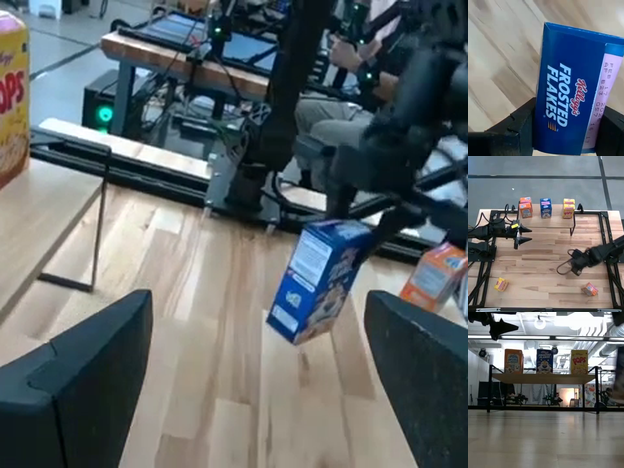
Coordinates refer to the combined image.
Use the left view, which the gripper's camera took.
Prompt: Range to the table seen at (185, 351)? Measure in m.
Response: approximately 0.447 meters

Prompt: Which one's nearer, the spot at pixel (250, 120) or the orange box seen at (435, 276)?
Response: the orange box seen at (435, 276)

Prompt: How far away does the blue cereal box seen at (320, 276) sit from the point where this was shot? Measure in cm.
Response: approximately 39.9 centimeters

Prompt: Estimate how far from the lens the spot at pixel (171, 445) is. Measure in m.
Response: approximately 0.359 meters

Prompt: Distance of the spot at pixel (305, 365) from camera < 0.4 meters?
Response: no

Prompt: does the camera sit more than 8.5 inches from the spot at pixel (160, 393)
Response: yes

